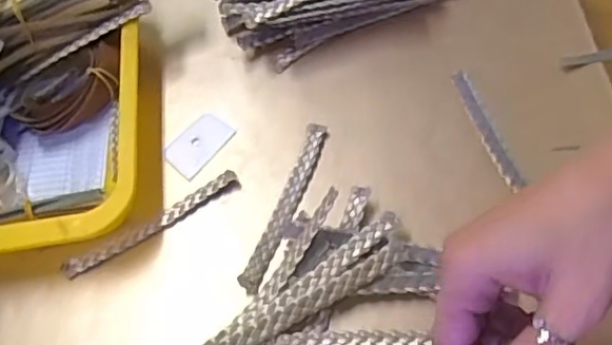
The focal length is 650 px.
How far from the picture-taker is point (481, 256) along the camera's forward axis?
0.902 feet

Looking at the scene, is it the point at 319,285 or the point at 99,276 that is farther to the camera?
the point at 99,276

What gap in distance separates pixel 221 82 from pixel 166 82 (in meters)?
0.048

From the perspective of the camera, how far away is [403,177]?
45.3 cm

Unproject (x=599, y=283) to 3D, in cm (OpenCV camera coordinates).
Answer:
(11.6, 4.4, 25.7)

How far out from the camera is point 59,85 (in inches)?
20.62

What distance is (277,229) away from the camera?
17.19 inches

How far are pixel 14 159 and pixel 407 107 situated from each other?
302mm

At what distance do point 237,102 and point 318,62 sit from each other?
0.242ft

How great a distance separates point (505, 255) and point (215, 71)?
32.0cm

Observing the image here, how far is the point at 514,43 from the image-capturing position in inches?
19.84

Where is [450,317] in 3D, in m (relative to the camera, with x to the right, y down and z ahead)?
(0.062, 0.063, 0.279)

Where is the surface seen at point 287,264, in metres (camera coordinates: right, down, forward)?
(-0.012, 0.059, 0.411)

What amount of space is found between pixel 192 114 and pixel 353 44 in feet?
0.461

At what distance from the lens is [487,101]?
1.555 ft

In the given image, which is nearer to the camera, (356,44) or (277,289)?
(277,289)

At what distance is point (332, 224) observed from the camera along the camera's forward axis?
1.422 feet

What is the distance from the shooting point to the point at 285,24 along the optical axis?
506mm

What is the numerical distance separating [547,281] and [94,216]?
28.1 cm

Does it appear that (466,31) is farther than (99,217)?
Yes

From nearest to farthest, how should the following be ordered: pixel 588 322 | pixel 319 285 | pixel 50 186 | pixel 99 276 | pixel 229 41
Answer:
1. pixel 588 322
2. pixel 319 285
3. pixel 99 276
4. pixel 50 186
5. pixel 229 41

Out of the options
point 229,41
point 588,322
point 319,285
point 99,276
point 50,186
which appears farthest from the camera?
point 229,41

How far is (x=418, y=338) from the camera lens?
382 mm
